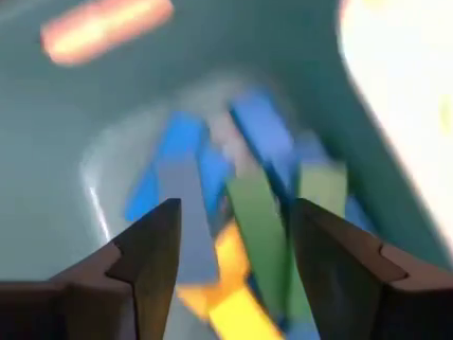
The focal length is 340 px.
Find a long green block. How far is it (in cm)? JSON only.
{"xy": [251, 197], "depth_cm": 18.9}
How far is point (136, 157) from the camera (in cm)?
23.1
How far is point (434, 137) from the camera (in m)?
0.212
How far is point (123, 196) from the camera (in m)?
0.227
